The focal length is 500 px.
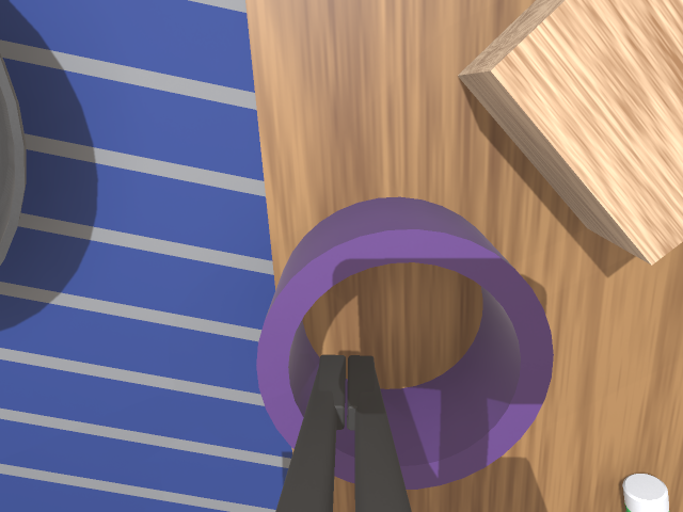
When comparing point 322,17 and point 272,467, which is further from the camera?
point 272,467

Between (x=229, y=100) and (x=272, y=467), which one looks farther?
(x=272, y=467)

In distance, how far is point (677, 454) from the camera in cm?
23.0

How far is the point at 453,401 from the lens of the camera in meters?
0.199

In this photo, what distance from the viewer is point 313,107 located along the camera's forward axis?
0.185 metres

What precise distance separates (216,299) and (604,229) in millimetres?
151

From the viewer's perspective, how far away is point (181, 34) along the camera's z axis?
17.8cm

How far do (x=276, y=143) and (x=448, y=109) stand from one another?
65mm

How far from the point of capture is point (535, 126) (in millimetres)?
144

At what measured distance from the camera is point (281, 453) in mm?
234

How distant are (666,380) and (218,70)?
22.6cm

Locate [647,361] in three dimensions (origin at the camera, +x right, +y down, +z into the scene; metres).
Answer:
(0.132, 0.045, 0.215)

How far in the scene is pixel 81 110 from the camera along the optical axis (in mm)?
187

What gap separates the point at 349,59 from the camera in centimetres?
17.9

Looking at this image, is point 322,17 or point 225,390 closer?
point 322,17

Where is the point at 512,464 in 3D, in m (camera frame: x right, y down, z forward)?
(0.080, 0.097, 0.233)

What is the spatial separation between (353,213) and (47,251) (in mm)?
128

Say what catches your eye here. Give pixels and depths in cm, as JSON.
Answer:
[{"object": "block", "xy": [597, 111], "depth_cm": 14.1}]
